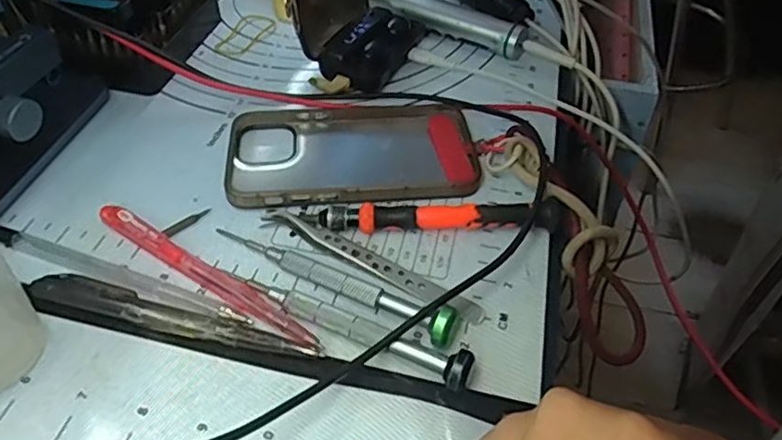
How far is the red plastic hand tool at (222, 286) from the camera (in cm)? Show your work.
Edge pixels: (99, 209), (320, 346)
Physical span across the line of sight ~ 11.7 cm
Span in the image = sqrt((320 - 99)**2 + (346 - 209)**2) = 260 px
Focal length ~ 620 px
Depth = focal length * physical span / span in the image = 620 * 11.7 / 260 = 27.9 cm
